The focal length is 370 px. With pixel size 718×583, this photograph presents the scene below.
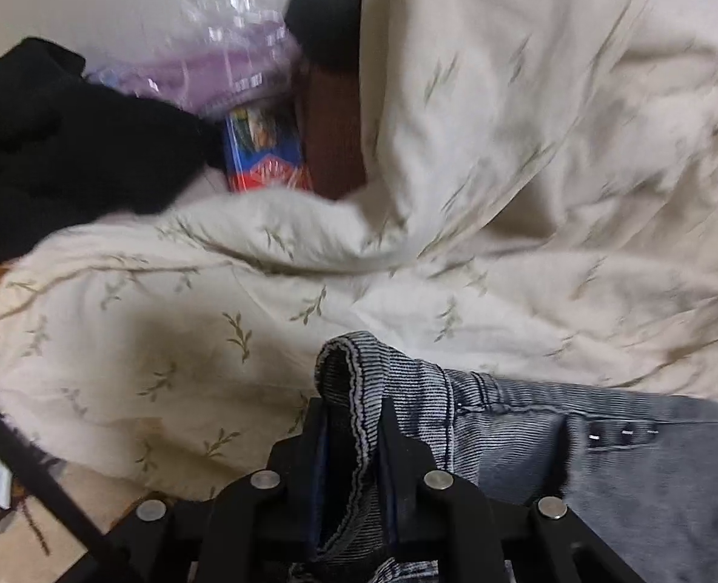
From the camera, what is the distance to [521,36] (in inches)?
4.90

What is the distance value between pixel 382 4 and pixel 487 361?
0.625 ft

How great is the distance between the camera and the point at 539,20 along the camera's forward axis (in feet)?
0.39

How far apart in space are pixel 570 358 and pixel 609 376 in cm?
3.6

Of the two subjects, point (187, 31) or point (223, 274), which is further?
point (187, 31)

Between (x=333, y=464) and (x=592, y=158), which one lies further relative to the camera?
(x=592, y=158)

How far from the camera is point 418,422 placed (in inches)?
4.74

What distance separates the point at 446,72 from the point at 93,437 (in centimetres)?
23.4

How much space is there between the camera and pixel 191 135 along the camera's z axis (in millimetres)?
219

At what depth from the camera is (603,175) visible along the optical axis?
189 millimetres

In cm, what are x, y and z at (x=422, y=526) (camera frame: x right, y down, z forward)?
(1.3, 4.7, 6.3)

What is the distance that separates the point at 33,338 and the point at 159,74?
214 mm

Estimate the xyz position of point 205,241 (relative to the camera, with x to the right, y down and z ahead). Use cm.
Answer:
(-8.7, -2.9, 19.8)

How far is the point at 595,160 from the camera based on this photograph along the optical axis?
185mm

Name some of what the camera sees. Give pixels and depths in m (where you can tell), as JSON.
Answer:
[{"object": "clear plastic bag", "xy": [230, 46]}, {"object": "pants", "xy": [672, 489]}, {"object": "blue box", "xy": [266, 150], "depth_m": 0.271}, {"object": "duvet", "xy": [521, 156], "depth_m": 0.164}]

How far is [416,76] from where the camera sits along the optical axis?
0.13 meters

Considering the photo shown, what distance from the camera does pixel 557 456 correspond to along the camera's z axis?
0.470ft

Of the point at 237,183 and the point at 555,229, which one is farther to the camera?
the point at 237,183
